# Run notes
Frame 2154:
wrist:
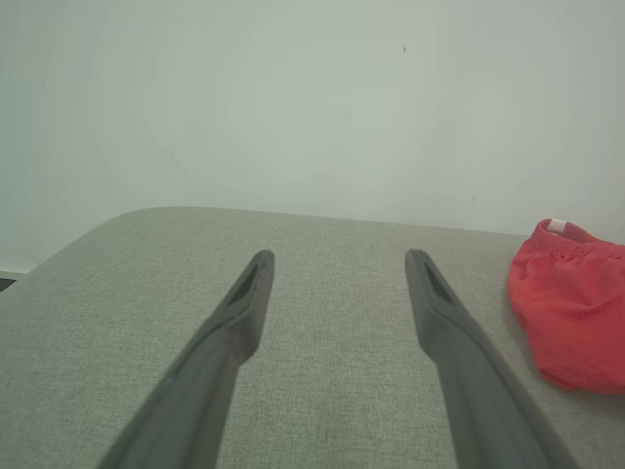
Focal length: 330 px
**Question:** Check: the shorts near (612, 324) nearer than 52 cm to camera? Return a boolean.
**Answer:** True

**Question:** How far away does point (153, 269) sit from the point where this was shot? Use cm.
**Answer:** 34.9

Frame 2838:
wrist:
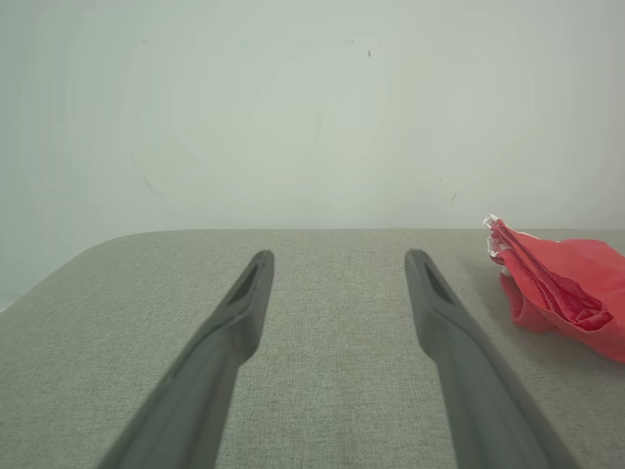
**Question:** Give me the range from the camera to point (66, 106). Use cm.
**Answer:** 59.7

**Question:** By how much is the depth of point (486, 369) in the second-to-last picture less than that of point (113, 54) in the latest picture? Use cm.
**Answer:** 49.9

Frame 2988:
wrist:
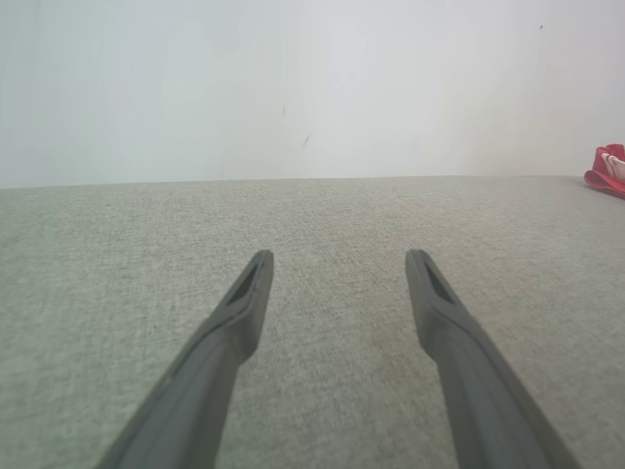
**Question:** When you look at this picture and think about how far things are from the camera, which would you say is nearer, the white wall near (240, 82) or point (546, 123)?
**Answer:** white wall near (240, 82)

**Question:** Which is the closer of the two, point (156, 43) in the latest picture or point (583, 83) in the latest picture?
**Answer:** point (156, 43) in the latest picture

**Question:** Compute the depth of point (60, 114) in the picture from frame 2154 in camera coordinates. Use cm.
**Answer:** 63.9

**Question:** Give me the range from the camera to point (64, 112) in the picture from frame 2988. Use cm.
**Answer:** 36.1

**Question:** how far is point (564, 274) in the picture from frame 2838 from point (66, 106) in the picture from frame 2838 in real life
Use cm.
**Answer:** 77.2

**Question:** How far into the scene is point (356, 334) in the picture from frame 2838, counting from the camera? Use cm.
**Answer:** 27.4

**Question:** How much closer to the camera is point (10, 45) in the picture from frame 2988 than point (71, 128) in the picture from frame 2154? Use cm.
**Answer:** 32.8

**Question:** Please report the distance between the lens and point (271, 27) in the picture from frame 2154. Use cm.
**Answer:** 55.8

